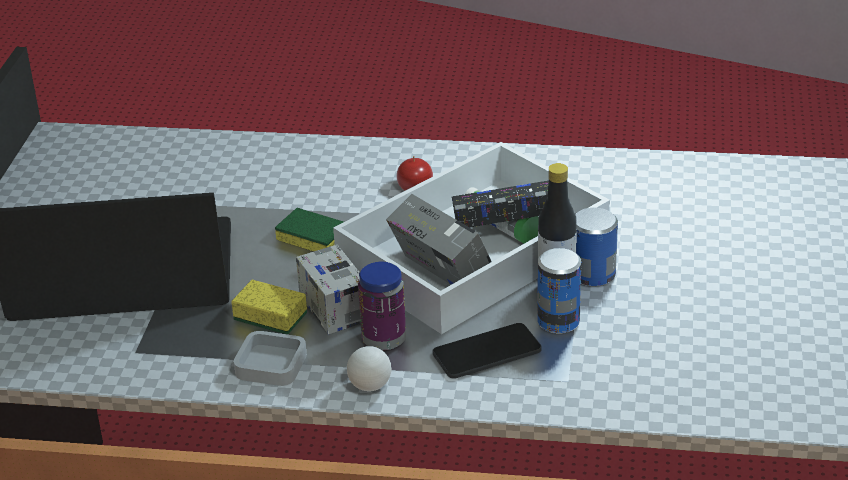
Query: how about the sponge at (269, 306), is it farther than 400 cm from the camera
Return a boolean.
Result: false
Query: Assess if the surface at (297, 34) is at a larger distance from the camera than the laptop at (113, 256). Return a boolean.
Result: true
Query: what is distance of the surface at (46, 246) to the camera
Give it in cm.
Result: around 252 cm
Query: In three-dimensional space, how far apart are the ball at (369, 368) and the surface at (35, 227) (cm)?
Result: around 56 cm
Query: Determine whether the surface at (443, 320) is positioned at a distance of less than 300 cm from the camera. Return a boolean.
Result: true
